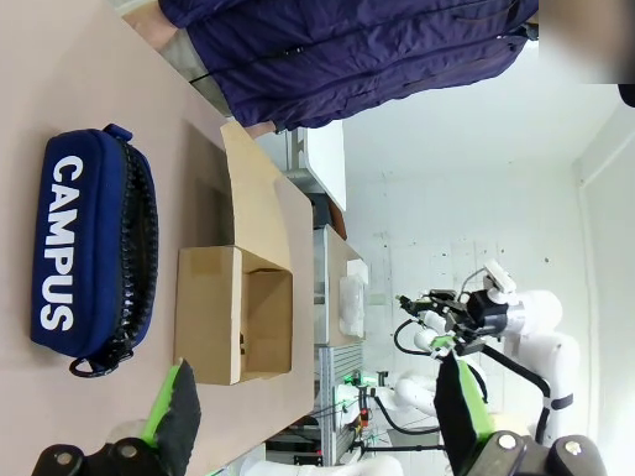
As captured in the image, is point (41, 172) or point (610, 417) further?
point (610, 417)

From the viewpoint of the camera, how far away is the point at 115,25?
46.8cm

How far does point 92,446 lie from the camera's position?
387 millimetres

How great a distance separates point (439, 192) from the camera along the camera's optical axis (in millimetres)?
3539

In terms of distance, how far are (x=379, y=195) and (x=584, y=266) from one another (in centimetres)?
182.1

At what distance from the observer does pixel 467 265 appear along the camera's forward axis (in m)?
3.431

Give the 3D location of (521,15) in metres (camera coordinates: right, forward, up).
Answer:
(0.360, 0.654, 0.382)

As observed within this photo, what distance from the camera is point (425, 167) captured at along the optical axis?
349.7 cm

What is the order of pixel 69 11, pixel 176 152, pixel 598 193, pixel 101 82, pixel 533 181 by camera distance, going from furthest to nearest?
pixel 533 181, pixel 598 193, pixel 176 152, pixel 101 82, pixel 69 11

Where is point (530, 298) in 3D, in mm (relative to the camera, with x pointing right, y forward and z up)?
(423, 813, -119)

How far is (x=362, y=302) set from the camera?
2486 millimetres

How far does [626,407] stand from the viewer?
7.884 ft

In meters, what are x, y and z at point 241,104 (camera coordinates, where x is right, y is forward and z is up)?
(-0.144, 0.821, 0.256)

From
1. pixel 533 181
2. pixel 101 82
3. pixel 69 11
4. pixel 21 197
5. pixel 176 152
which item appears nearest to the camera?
pixel 21 197

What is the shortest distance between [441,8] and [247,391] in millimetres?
737

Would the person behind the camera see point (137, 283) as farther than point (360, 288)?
No

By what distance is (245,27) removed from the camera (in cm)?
68.4

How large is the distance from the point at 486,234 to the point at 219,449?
3.168 metres

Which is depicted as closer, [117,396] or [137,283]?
[137,283]

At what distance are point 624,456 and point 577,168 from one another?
88.71 inches

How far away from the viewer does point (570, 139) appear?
2.842 metres

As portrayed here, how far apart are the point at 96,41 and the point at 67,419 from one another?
0.411 meters

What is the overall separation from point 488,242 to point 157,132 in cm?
326.2
